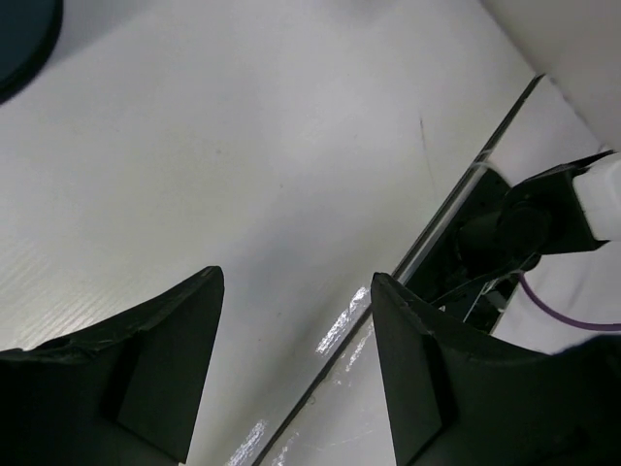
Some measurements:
[INFO] depth reading for pixel 409,341: 9.4 centimetres
[INFO] the mount at 529,228 depth value: 29.8 centimetres
[INFO] pixel 173,261 camera distance: 30.0 centimetres
[INFO] pixel 220,327 depth (from camera): 30.4 centimetres
